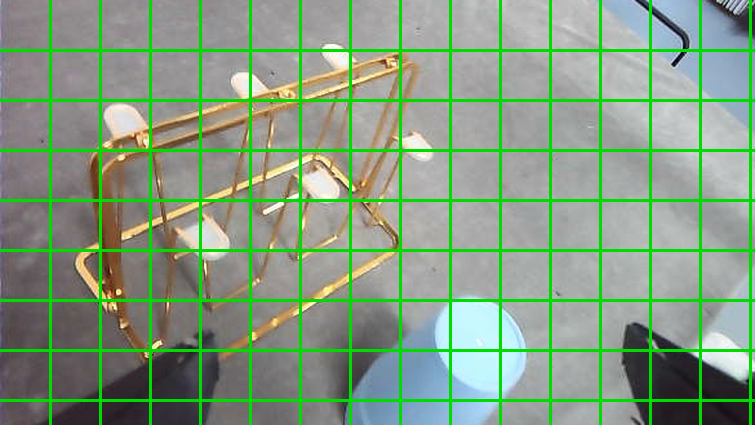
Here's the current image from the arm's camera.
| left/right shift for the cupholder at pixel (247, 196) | Left: 15.8 cm |
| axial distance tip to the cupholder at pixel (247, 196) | 38.9 cm |
